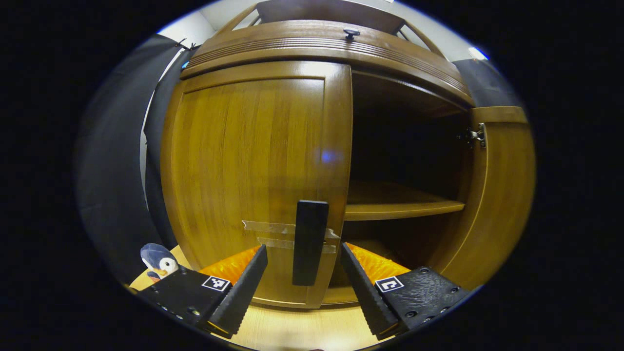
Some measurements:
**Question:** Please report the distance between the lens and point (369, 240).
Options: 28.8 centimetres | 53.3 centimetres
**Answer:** 53.3 centimetres

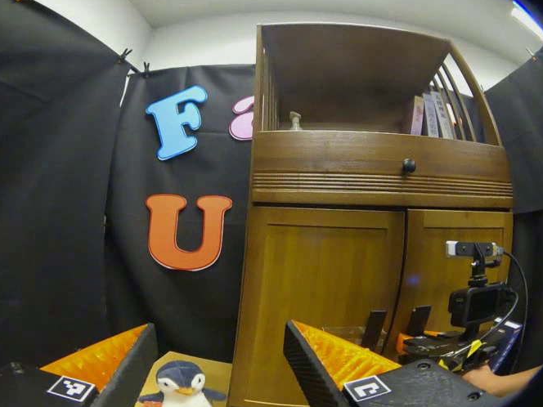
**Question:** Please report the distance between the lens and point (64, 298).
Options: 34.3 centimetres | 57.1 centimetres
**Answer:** 57.1 centimetres

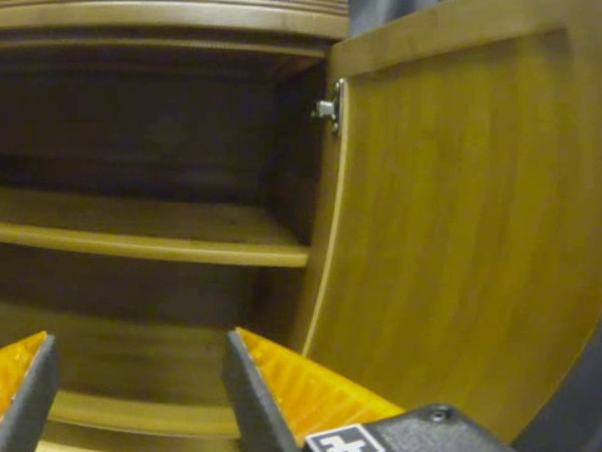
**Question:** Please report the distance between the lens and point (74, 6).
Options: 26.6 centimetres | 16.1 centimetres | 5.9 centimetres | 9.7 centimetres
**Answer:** 26.6 centimetres

